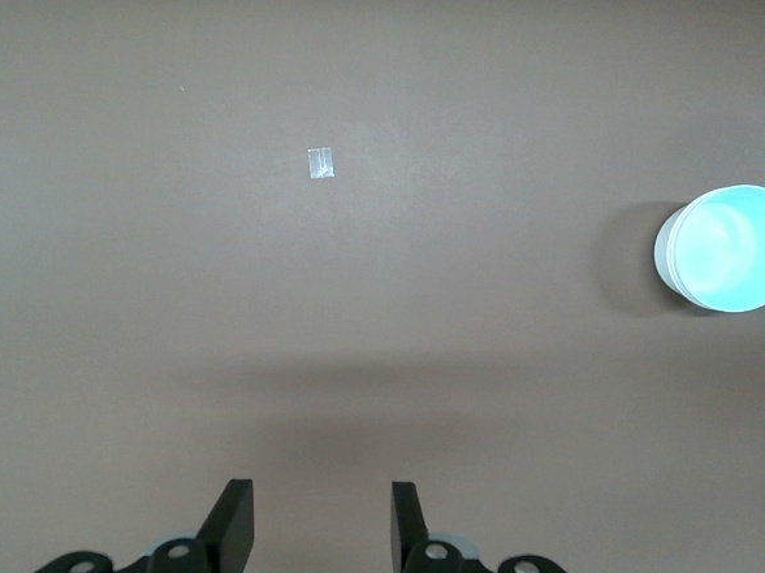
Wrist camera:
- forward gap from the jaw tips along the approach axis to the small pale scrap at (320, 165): 14.9 inches
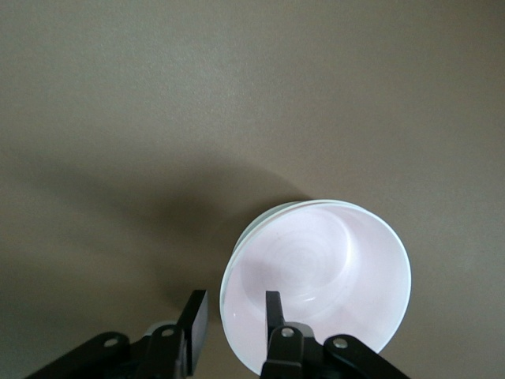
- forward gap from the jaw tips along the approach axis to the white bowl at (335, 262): 2.5 inches
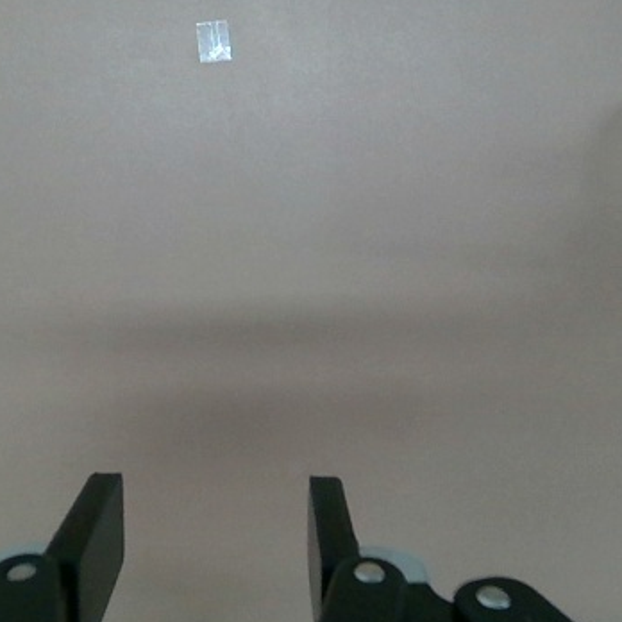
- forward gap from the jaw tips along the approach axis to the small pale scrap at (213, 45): 15.1 inches
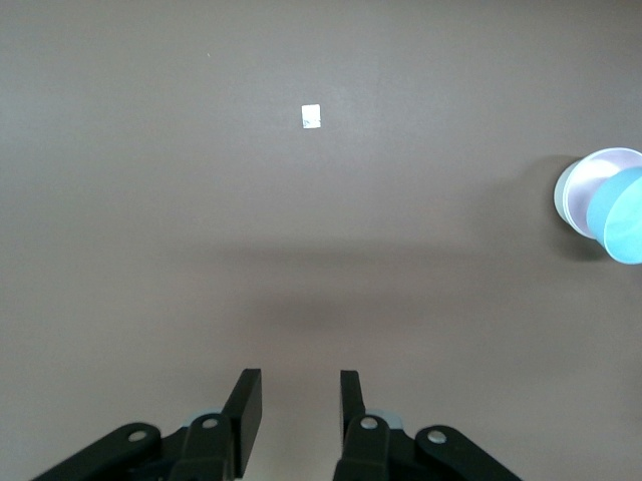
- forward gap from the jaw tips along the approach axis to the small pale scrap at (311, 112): 15.4 inches
